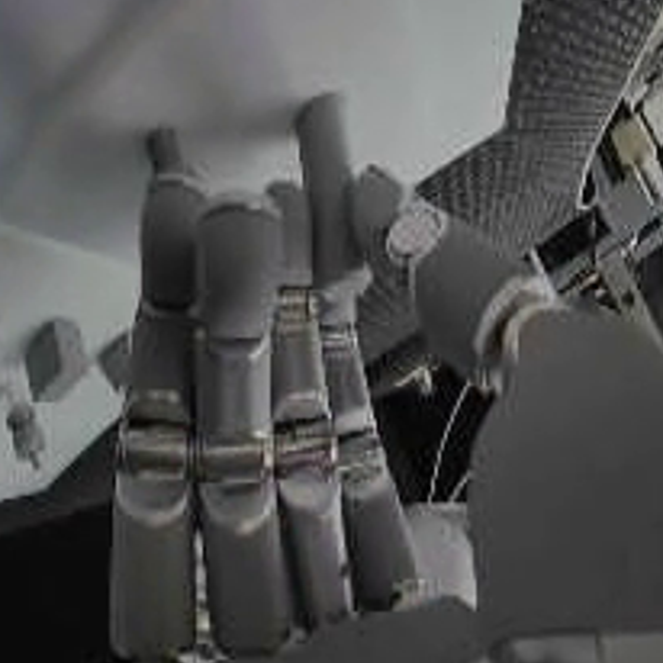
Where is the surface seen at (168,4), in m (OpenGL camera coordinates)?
(-0.038, 0.056, -0.083)

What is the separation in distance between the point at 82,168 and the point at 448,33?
0.397 feet

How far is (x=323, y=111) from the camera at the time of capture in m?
0.127

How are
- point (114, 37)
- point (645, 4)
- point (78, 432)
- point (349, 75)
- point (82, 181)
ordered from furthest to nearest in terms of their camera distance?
1. point (78, 432)
2. point (645, 4)
3. point (349, 75)
4. point (82, 181)
5. point (114, 37)

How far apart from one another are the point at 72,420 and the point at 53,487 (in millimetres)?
132

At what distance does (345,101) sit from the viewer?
13.9 cm

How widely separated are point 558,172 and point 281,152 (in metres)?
0.296

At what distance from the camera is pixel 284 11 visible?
0.324 feet

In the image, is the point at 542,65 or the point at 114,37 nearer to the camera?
the point at 114,37

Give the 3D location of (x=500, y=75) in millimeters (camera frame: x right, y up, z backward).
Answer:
(73, 94, -172)

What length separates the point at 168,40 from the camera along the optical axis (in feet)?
0.293

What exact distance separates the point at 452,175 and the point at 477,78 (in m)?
0.076

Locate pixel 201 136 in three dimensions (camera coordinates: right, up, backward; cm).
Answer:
(-3.9, 4.4, -11.8)

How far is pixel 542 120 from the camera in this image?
234mm

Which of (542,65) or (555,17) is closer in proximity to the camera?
(555,17)

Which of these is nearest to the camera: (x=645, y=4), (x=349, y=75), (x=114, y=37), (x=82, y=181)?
(x=114, y=37)

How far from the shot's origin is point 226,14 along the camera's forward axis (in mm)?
91

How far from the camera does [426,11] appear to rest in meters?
0.121

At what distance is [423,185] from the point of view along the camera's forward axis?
0.233 m

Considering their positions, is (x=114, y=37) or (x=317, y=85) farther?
(x=317, y=85)

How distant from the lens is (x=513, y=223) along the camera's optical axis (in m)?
0.406

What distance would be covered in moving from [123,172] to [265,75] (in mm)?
44

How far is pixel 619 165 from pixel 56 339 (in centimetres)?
138.2
